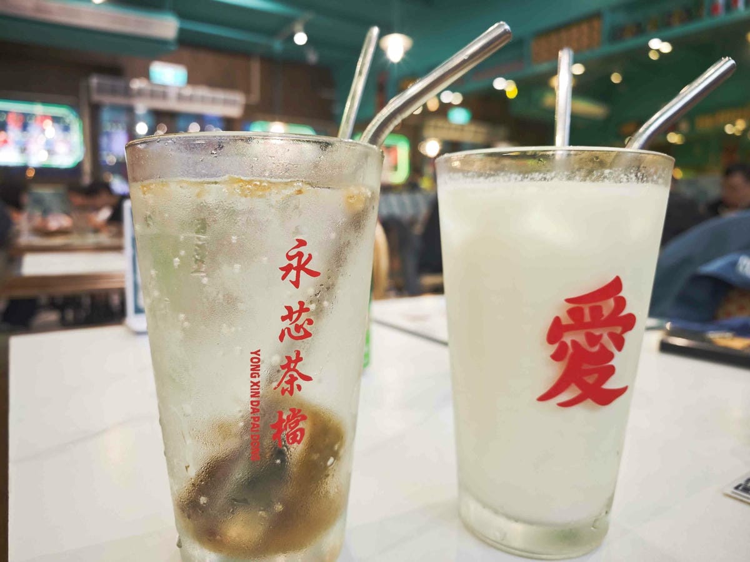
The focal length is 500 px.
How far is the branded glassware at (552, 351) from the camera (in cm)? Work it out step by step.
Edges: (552, 146), (552, 558)
True span ≈ 17.4 cm
Span in the image = 558 − 146 = 412 px
Depth = focal length × true span ÷ span in the image = 500 × 17.4 ÷ 412 = 21.1 cm
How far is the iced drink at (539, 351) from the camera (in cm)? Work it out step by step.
Edges: (555, 147), (555, 558)
True span ≈ 17.4 cm
Span in the image = 558 − 147 = 411 px
Depth = focal length × true span ÷ span in the image = 500 × 17.4 ÷ 411 = 21.2 cm
